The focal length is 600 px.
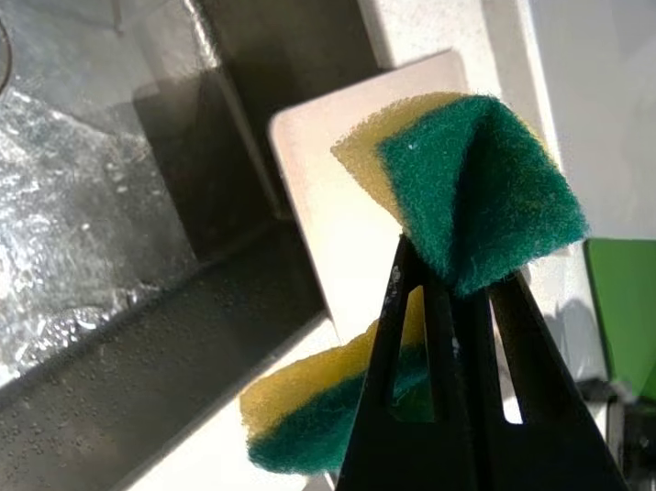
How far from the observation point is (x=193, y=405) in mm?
413

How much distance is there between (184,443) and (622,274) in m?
0.724

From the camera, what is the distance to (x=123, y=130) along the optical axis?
1.923 ft

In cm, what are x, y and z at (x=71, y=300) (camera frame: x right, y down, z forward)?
(-22.2, 4.9, 55.1)

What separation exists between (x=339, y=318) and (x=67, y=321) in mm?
246

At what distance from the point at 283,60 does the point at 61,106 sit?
19.9 cm

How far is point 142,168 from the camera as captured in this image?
0.596 metres

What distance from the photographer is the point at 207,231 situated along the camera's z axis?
2.086 ft

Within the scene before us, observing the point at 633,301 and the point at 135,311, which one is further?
the point at 633,301

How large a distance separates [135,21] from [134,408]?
0.365 meters

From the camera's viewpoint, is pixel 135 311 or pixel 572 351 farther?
pixel 572 351

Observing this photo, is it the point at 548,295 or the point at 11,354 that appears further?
the point at 548,295

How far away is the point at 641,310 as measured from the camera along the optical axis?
3.030 ft

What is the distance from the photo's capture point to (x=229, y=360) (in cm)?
45.6

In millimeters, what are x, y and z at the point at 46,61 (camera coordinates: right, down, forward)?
(-237, -156, 547)

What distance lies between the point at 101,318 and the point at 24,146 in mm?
160

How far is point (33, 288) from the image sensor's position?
1.749 ft

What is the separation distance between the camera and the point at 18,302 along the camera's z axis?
525mm

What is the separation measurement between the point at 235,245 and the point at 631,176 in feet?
1.396

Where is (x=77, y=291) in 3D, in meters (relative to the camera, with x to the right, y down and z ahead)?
(-0.218, 0.041, 0.555)

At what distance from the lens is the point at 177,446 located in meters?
0.381
